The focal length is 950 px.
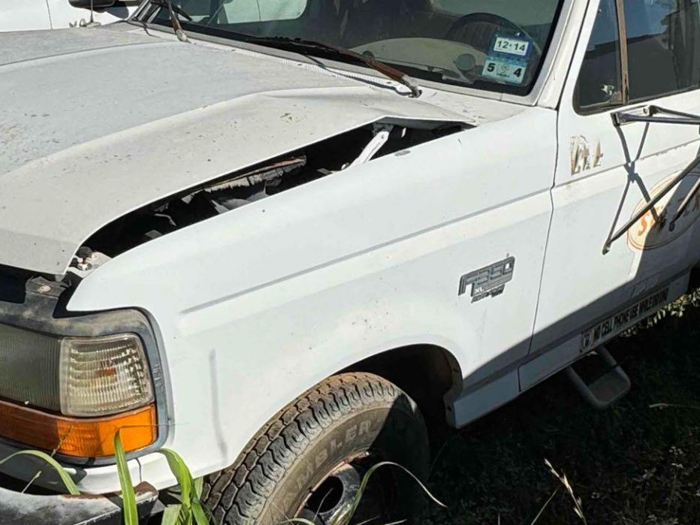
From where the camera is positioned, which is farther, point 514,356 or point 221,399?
point 514,356

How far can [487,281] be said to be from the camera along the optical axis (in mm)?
2683

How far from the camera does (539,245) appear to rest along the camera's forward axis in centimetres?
284

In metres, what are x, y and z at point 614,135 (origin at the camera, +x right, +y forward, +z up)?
(0.83, 3.06, 0.40)

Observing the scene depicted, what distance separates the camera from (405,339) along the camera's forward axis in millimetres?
2459

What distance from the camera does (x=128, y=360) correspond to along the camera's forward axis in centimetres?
189

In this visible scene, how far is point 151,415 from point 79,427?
0.48 ft

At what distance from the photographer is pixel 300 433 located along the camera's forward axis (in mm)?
2265

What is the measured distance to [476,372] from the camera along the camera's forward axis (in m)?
2.80

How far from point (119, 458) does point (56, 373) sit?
212 millimetres

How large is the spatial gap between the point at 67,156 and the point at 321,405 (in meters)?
0.84

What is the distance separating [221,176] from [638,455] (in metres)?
2.29

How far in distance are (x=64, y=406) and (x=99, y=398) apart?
7 centimetres

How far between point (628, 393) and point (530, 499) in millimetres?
883

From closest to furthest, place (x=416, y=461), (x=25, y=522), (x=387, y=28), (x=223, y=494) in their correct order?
(x=25, y=522) → (x=223, y=494) → (x=416, y=461) → (x=387, y=28)

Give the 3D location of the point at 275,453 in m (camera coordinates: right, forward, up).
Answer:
(-0.18, 2.24, -0.45)

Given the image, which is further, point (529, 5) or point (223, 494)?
point (529, 5)

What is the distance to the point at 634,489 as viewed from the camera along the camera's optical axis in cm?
346

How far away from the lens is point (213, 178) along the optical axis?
207 centimetres

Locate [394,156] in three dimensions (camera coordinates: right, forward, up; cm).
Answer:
(11, 239, 27)

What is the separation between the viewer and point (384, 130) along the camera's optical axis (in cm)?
257

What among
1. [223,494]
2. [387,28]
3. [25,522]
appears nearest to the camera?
[25,522]

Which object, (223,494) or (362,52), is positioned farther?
(362,52)
